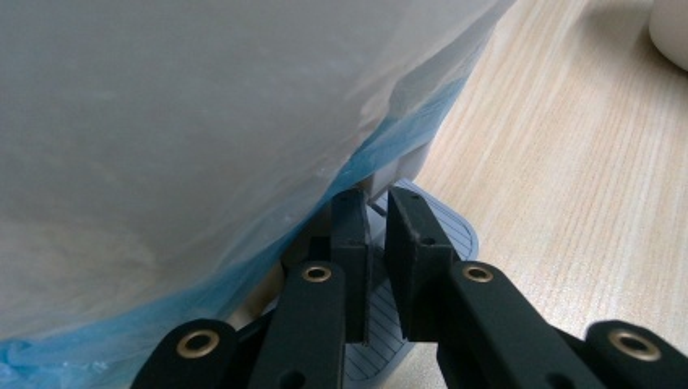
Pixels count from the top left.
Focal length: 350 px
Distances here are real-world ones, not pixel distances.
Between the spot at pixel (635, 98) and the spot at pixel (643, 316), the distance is 12.1 centimetres.
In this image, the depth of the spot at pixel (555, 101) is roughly 17.5 centimetres.
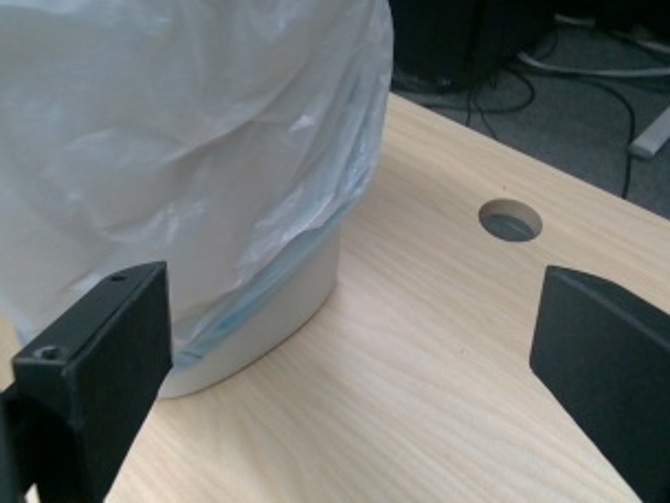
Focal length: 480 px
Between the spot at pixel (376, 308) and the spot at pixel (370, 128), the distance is 14.9 centimetres.
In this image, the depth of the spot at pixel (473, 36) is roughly 155.7 centimetres.
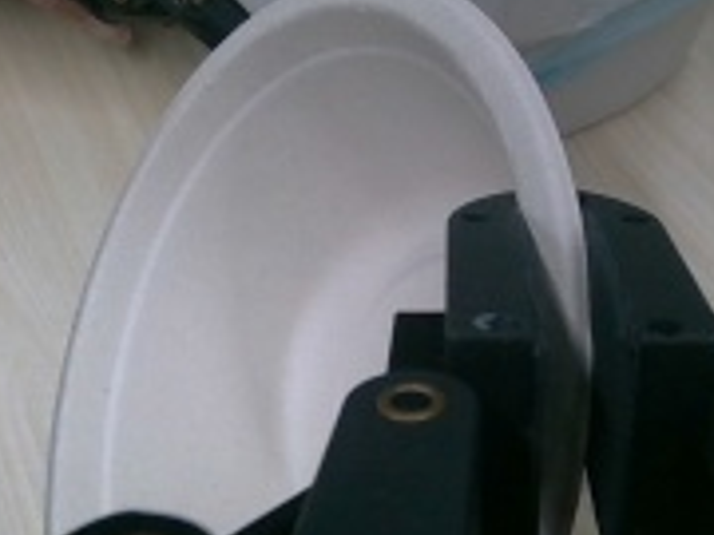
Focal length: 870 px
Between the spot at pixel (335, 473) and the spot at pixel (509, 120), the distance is 5.8 centimetres.
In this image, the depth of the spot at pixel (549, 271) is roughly 9.2 centimetres.
